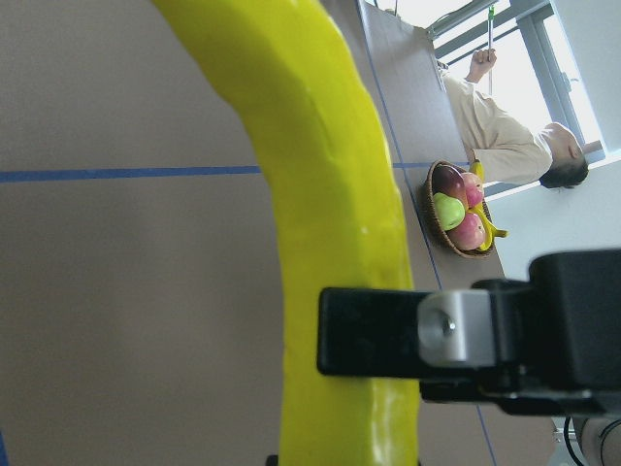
How much more distant from the viewpoint is the person near x=505, y=136 than the point at x=216, y=323? Reply in plain English.
The offset in depth of the person near x=505, y=136 relative to the point at x=216, y=323 is 120.1 cm.
Depth to the point at x=524, y=444, please. Reply in plain English.
The estimated depth of the point at x=524, y=444 from the camera is 107.0 cm.
is the camera less than 25 cm away from the point at x=41, y=257
No.
